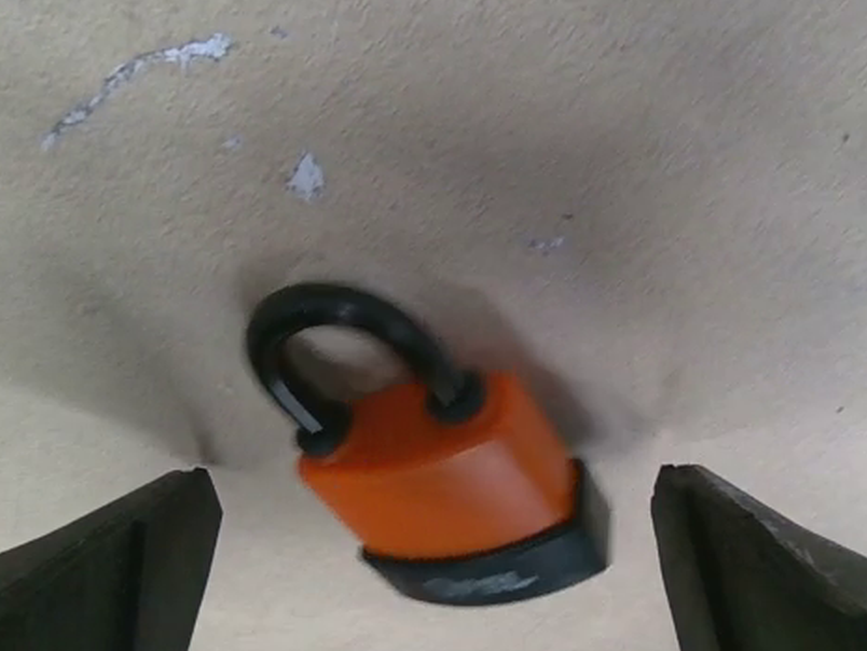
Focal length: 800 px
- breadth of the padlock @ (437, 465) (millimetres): 40
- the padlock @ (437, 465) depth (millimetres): 130
